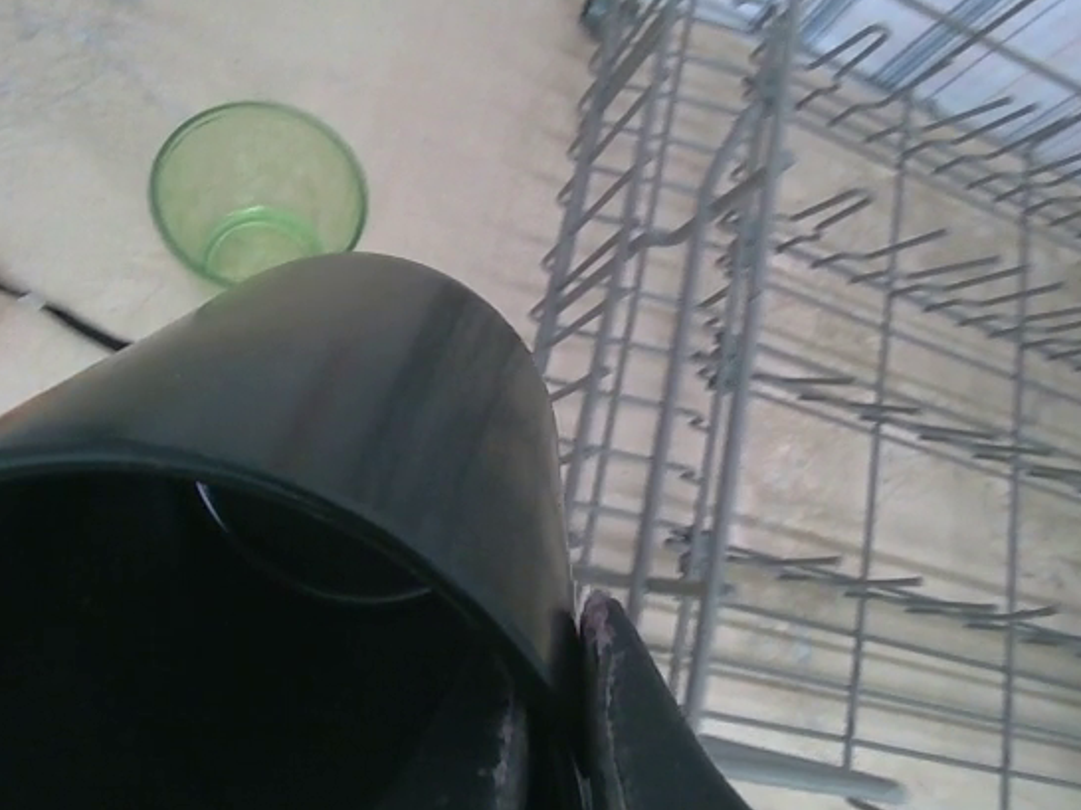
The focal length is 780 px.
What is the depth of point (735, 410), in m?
0.193
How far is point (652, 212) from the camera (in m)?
0.473
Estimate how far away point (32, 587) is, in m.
0.109
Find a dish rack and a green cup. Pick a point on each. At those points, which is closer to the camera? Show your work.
Dish rack: at (856, 345), depth ~ 50.9 cm
Green cup: at (258, 187), depth ~ 40.1 cm
Comparison: 40.1 < 50.9
Closer: green cup
